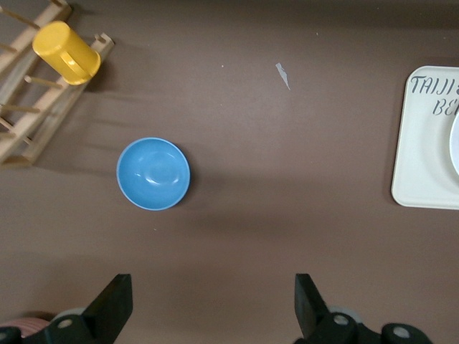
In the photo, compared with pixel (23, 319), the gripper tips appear higher.
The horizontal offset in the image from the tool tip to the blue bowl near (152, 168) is 14.5 centimeters left.
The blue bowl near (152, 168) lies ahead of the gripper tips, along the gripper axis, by 38.1 centimeters.
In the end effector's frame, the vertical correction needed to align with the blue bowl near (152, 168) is 4.1 centimeters up.
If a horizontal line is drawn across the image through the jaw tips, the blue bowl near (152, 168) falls above it.
